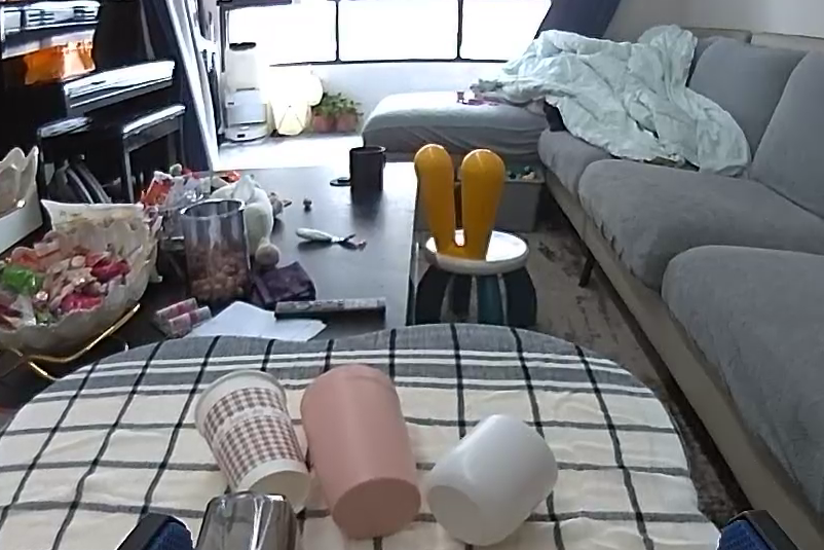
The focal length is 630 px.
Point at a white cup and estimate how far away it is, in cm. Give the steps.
Location: (499, 472)
Edge pixels: (445, 527), (539, 433)
Apparent size = √((539 − 445)² + (527 − 433)²) = 133 px
Real size ≈ 8.3 cm
Distance = focal length × real size ÷ apparent size = 630 × 8.3 ÷ 133 = 39.3 cm
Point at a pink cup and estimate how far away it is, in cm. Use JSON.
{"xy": [363, 463], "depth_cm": 38.2}
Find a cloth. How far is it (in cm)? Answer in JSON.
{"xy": [626, 101], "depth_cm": 214.5}
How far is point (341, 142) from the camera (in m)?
4.179
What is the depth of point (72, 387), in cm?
53.5
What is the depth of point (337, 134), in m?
4.537
